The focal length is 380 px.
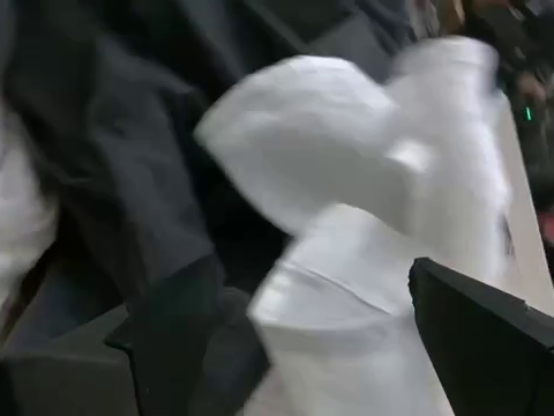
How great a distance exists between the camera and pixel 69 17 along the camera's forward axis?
15.0 cm

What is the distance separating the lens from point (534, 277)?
0.415 metres

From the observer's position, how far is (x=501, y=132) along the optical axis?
1.283ft

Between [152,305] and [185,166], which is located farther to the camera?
[185,166]

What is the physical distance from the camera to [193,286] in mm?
85

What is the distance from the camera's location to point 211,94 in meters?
0.189

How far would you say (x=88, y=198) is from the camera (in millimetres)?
162

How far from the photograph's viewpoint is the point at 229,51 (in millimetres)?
190

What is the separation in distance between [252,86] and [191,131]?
0.128 feet

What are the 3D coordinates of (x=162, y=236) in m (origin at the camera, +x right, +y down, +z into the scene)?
(-0.047, 0.012, 0.155)

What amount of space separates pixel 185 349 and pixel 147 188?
0.303 feet

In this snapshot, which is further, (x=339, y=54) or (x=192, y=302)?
(x=339, y=54)

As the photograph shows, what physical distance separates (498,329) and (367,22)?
9.07 inches

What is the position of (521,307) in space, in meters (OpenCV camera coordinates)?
(0.047, 0.019, 0.071)

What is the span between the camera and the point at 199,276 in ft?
0.293

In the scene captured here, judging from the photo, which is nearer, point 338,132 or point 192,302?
point 192,302

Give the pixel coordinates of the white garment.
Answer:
(350, 312)

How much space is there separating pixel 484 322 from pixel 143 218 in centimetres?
12.6
